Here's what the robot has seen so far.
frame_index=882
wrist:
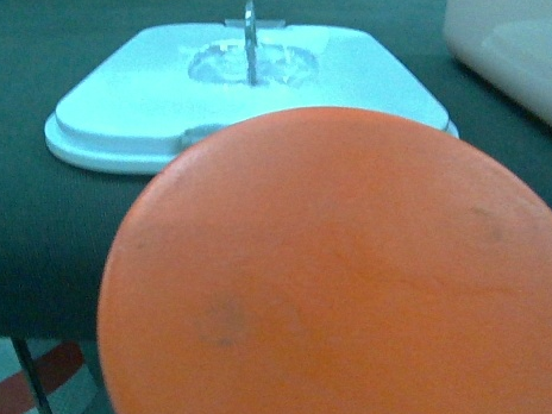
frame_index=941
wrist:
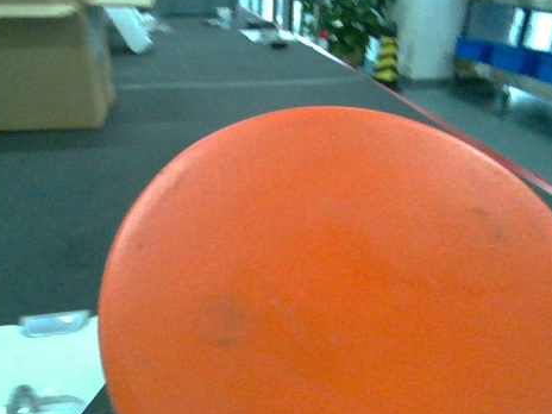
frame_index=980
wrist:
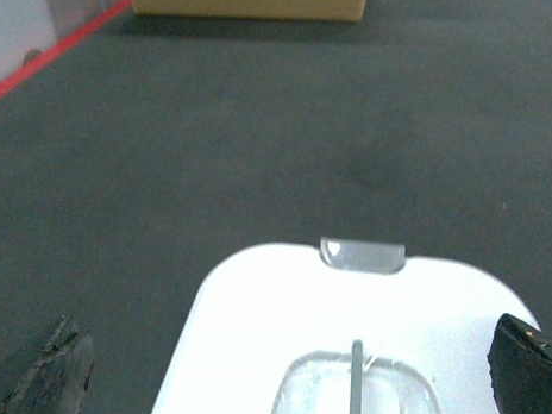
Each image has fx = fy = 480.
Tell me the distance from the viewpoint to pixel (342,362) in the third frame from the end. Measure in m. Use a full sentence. The scene depth at pixel (342,362) in the third frame from the end is 0.059 m.
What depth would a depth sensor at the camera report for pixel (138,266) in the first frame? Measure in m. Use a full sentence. Pixel (138,266) in the first frame sits 0.066 m from the camera.
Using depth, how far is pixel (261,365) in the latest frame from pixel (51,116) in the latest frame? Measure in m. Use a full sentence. As the crow flies, pixel (261,365) in the latest frame to pixel (51,116) in the latest frame is 0.489 m.
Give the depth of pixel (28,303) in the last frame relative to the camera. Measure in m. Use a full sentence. From where the picture was taken, pixel (28,303) in the last frame is about 0.356 m away.
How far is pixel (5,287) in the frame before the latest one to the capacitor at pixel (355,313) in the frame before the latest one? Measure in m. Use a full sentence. Measured in 3D, the distance from pixel (5,287) in the frame before the latest one to the capacitor at pixel (355,313) in the frame before the latest one is 0.584 m.
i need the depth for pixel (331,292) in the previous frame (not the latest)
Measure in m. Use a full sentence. In camera coordinates, pixel (331,292) in the previous frame (not the latest) has a depth of 0.063 m.
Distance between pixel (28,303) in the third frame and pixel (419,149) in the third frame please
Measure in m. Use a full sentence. Pixel (419,149) in the third frame lies at a distance from pixel (28,303) in the third frame of about 0.417 m.
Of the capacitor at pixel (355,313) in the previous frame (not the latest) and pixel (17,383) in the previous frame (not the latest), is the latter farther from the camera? yes
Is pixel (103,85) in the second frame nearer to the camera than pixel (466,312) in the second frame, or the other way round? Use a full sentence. Checking pixel (466,312) in the second frame against pixel (103,85) in the second frame, the one with less depth is pixel (466,312) in the second frame.
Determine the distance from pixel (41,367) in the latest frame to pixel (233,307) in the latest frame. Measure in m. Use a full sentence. Pixel (41,367) in the latest frame and pixel (233,307) in the latest frame sit about 0.262 m from each other.
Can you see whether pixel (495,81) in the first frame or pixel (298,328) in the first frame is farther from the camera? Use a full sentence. Of pixel (495,81) in the first frame and pixel (298,328) in the first frame, the one farther from the camera is pixel (495,81) in the first frame.
